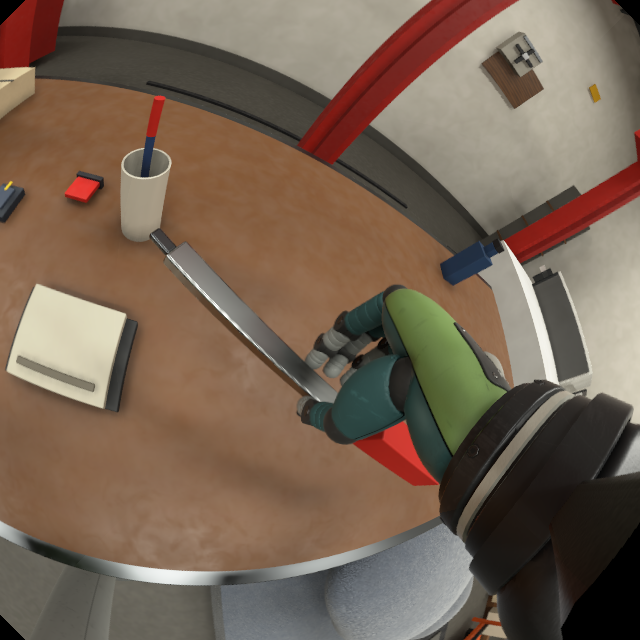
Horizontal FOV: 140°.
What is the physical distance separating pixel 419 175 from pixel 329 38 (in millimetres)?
2927

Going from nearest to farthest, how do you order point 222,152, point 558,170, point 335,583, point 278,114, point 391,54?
point 222,152 < point 335,583 < point 391,54 < point 278,114 < point 558,170

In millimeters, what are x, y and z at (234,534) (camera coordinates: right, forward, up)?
(-116, 259, -292)

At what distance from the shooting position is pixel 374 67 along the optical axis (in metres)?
0.922

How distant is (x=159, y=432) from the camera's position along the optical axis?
266 millimetres

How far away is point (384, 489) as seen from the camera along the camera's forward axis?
1.371ft

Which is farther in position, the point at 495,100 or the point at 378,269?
the point at 495,100

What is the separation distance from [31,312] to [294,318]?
0.409 m

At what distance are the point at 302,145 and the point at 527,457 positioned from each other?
1.874 m

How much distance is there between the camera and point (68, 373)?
197 millimetres

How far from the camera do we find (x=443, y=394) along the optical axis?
0.074 meters

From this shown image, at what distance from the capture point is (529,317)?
1.704 meters

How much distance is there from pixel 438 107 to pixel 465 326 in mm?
4193

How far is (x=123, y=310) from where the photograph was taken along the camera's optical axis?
0.944ft

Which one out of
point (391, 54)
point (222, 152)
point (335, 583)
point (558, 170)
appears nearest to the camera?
point (222, 152)

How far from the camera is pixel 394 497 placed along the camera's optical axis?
0.423 m

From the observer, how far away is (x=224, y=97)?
6.372 feet

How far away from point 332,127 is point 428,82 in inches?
122.17

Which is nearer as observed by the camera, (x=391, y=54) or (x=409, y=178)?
(x=391, y=54)

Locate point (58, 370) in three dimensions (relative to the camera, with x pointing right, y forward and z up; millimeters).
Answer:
(-301, 190, -58)

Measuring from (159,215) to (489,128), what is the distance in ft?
17.002

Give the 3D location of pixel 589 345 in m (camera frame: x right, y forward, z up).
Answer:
(5.245, 3.147, -0.496)

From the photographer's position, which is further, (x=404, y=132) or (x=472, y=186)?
(x=472, y=186)
